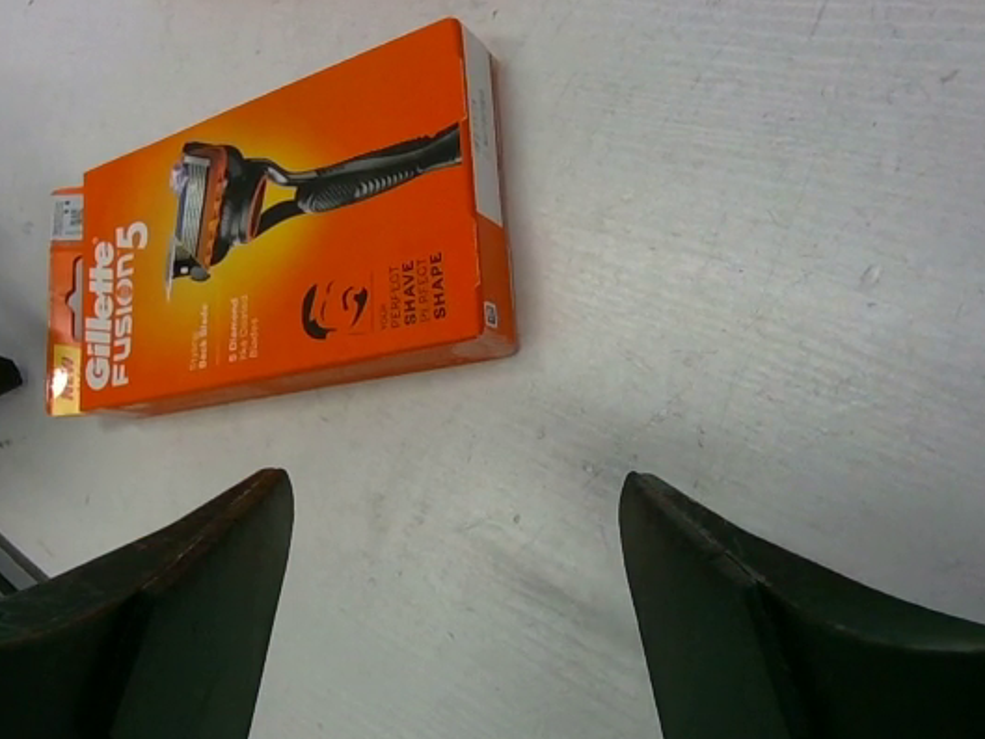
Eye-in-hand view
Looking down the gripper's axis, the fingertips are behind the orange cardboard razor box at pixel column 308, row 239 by 4 inches.
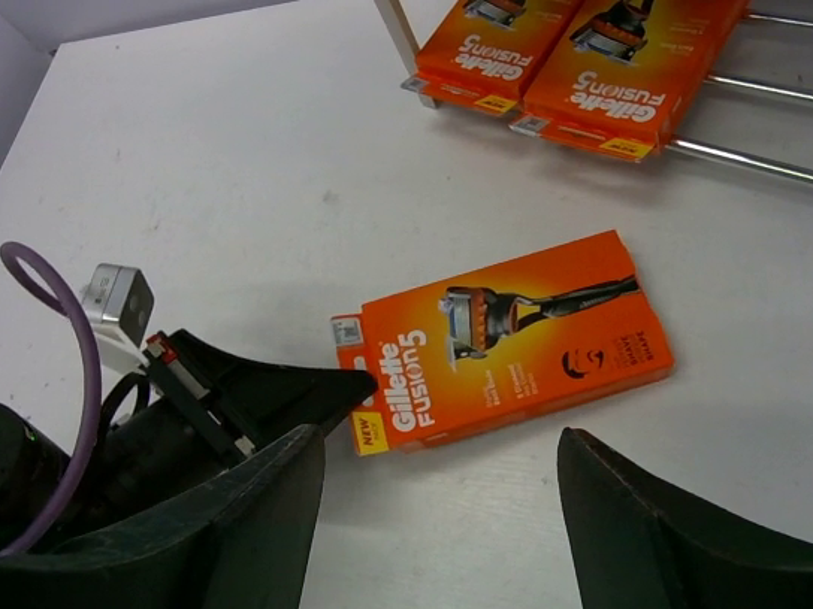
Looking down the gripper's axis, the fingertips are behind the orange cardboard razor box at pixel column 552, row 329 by 7 inches.
